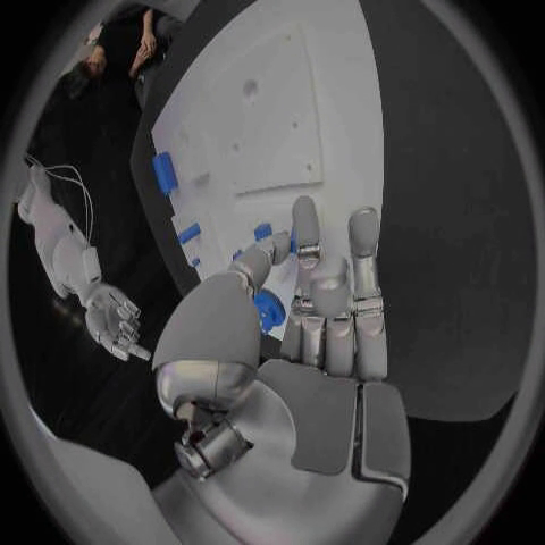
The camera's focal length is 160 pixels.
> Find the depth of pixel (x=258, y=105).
106 mm, roughly.
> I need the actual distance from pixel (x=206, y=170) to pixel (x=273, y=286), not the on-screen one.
Around 164 mm, point to point.
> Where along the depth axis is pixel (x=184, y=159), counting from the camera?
It's about 171 mm away.
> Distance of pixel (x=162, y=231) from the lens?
About 438 mm from the camera.
